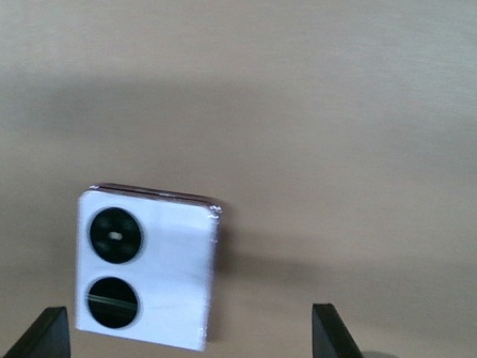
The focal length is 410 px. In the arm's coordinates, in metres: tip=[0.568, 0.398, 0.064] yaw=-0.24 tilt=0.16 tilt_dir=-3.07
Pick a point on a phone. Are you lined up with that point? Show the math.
Phone: pixel (148, 267)
Going straight down, the gripper lands at: (211, 260)
Gap right in the picture ≈ -0.034 m
Gap up in the picture ≈ -0.006 m
Picture right, in the arm's axes = (cos(yaw), sin(yaw)) = (cos(-0.24), sin(-0.24)) = (0.971, -0.238)
Picture up, in the arm's axes = (-sin(yaw), cos(yaw)) = (0.238, 0.971)
Move = gap right × picture right + gap up × picture up = -0.034 × (0.971, -0.238) + (-0.006) × (0.238, 0.971) = (-0.034, 0.002) m
New position = tip + move = (0.568, 0.398) + (-0.034, 0.002) = (0.534, 0.400) m
Distance to move = √((-0.034)² + 0.002²) = 0.034 m
Lined up (within 0.02 m)? 0.034 ≥ 0.02, so no
